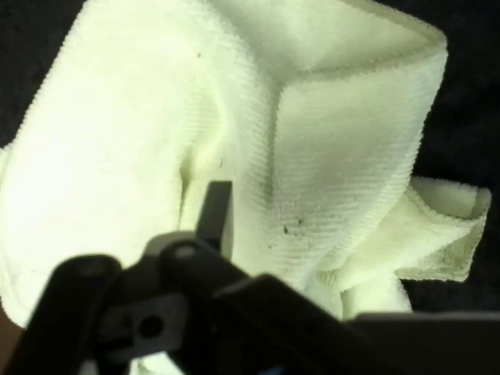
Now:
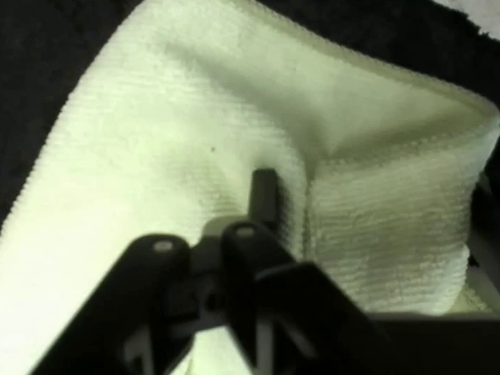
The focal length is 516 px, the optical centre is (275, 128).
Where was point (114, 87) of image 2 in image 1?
[122, 0]
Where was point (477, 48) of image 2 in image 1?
out of view
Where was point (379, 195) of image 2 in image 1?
[335, 100]
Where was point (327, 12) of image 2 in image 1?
out of view
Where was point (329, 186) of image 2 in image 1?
[295, 90]
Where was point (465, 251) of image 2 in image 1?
[404, 151]
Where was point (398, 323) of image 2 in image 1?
on the gripper
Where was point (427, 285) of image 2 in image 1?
[370, 176]
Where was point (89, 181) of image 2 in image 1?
[98, 80]
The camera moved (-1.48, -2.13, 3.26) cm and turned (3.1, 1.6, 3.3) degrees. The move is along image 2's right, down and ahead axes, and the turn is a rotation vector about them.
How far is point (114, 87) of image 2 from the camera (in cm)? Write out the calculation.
In image 1: (122, 0)
Lens distortion: small
Corrected for the turn = (122, 0) rotated by (-3.1, -1.6, -3.3) degrees = (102, 38)
Shift in y = 38 - 87 = -49 px
Pixels from centre = 38 - 128 = -90 px
Depth = (focal length × move down - pixels from centre × move ahead) / shift = (516 × (-2.13) - (-90) × 3.26) / (-49) = (-1099.08 - (-293.4)) / (-49) = -805.68 / (-49) = 16.4 cm
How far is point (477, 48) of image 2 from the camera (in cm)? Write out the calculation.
In image 1: out of view, so can't triangulate
Estimated depth ≈ 17.4 cm
